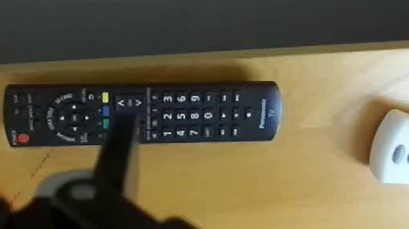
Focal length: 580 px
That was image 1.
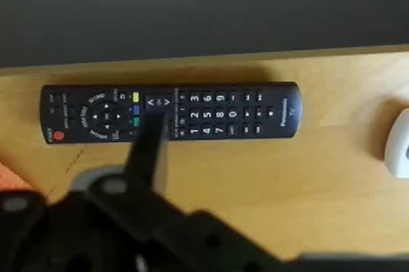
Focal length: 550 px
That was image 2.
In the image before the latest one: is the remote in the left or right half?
Left.
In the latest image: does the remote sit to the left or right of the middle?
Left.
